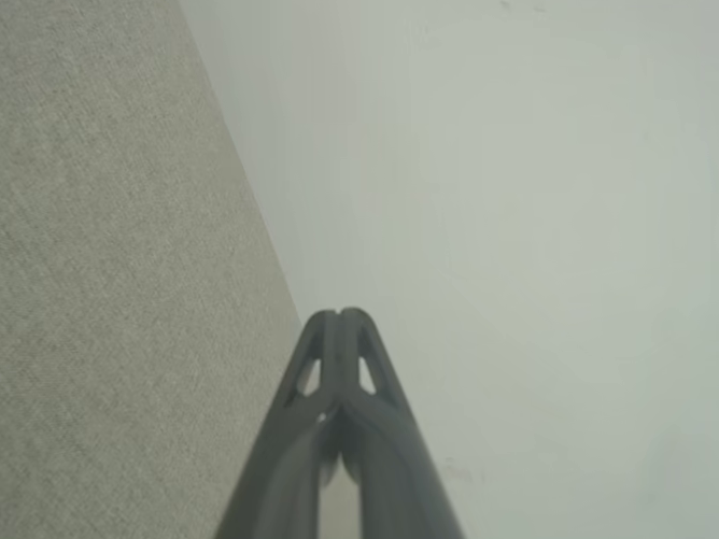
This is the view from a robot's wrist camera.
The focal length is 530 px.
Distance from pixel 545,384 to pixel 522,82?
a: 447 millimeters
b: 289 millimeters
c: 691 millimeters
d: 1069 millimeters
a: 447 millimeters
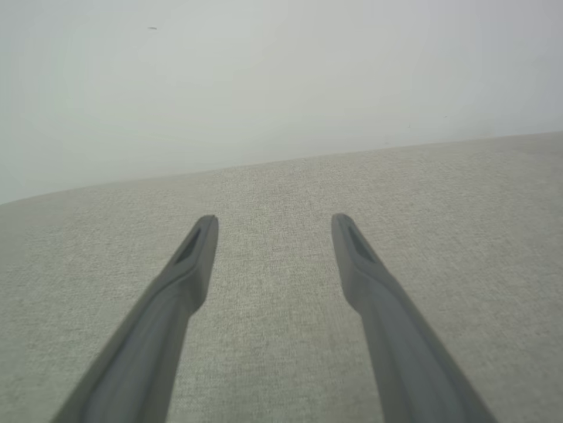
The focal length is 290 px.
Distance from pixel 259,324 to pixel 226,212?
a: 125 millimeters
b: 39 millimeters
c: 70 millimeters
a: 125 millimeters
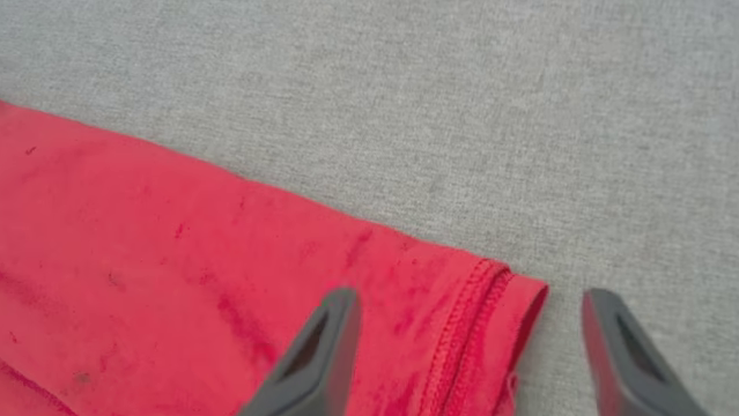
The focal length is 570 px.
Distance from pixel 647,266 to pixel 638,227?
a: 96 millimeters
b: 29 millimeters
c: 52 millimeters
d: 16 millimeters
d: 16 millimeters
